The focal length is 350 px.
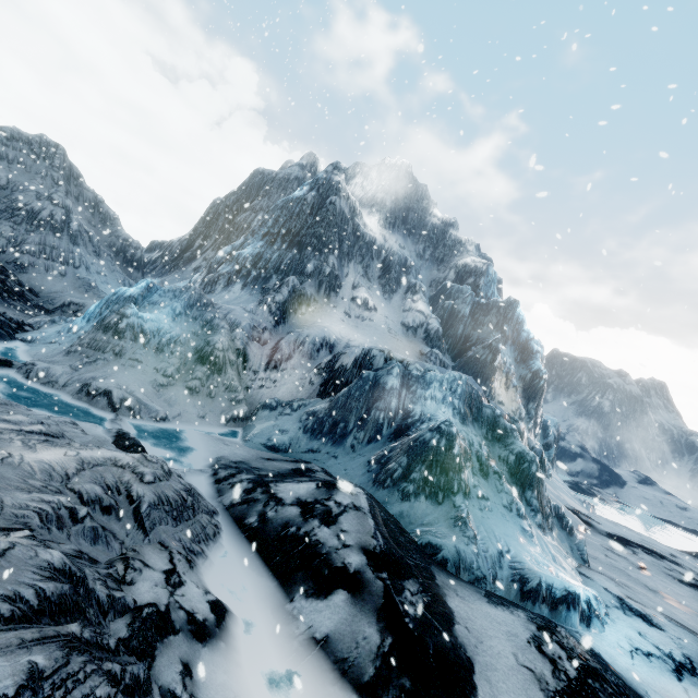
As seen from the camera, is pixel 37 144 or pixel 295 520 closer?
pixel 295 520

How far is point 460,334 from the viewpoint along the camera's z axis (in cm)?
3014

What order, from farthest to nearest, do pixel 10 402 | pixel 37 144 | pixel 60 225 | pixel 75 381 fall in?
pixel 37 144, pixel 60 225, pixel 75 381, pixel 10 402

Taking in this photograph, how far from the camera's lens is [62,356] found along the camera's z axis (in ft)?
40.7

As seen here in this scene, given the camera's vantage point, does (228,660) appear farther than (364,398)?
No

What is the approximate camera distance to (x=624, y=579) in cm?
1295

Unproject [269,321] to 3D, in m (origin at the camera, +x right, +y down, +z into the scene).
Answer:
(-4.17, -1.47, 18.42)

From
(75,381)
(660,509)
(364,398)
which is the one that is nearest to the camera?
(75,381)

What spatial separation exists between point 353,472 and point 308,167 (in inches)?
1583

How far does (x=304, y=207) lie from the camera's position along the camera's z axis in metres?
27.4

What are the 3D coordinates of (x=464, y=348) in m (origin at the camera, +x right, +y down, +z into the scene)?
(9.71, -0.05, 29.44)

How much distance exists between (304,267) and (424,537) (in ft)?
66.4

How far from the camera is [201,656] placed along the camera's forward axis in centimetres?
424

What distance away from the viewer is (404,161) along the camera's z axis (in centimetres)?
4138

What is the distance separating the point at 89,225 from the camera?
3119cm

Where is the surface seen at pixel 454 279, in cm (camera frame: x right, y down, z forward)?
(1059, -697, 3512)

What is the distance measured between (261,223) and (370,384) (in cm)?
1934

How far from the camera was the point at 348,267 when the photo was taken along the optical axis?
28.8 metres

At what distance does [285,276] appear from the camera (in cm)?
2502

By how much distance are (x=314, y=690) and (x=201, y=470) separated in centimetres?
580

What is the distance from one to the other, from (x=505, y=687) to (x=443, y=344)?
24210 millimetres

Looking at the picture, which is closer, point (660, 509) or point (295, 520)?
point (295, 520)

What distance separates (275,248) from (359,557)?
76.6ft
